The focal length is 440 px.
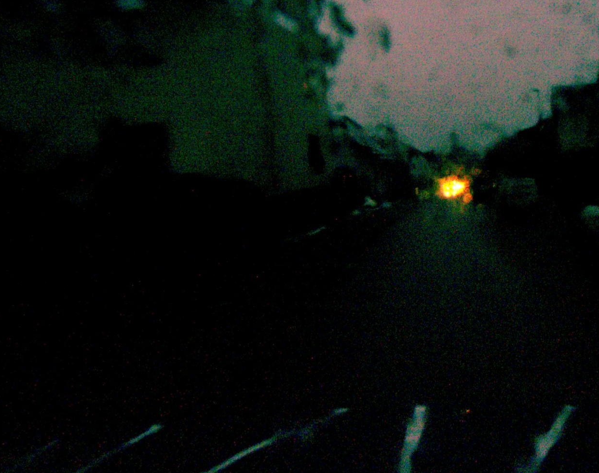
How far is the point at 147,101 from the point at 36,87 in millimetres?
2868

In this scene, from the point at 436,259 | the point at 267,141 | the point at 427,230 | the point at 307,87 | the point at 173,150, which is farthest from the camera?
the point at 307,87

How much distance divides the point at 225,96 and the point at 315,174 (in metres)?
7.03

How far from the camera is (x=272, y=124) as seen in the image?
1427cm

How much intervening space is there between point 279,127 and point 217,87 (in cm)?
371

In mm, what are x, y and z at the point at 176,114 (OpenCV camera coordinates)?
(-2817, -2964, 11482)

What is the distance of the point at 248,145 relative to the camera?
1288 centimetres

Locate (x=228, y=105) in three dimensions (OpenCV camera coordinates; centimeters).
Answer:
(-171, -335, 1184)

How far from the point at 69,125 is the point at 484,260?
1057 cm

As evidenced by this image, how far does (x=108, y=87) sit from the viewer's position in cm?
1193

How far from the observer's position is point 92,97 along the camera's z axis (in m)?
12.1

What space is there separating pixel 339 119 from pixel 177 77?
33.0 metres

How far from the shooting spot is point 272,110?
46.9 feet

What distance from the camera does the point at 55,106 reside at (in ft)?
41.0

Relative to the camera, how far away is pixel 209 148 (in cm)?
1133

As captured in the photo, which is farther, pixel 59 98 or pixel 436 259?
pixel 59 98

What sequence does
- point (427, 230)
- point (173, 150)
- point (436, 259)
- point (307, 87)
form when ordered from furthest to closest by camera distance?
point (307, 87)
point (427, 230)
point (173, 150)
point (436, 259)

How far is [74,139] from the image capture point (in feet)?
41.1

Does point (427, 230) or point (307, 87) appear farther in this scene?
point (307, 87)

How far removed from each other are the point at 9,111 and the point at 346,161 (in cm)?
2868

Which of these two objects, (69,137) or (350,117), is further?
(350,117)

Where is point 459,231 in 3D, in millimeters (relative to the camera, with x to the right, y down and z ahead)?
(5504, -86, 14555)

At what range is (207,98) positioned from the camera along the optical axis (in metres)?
11.1
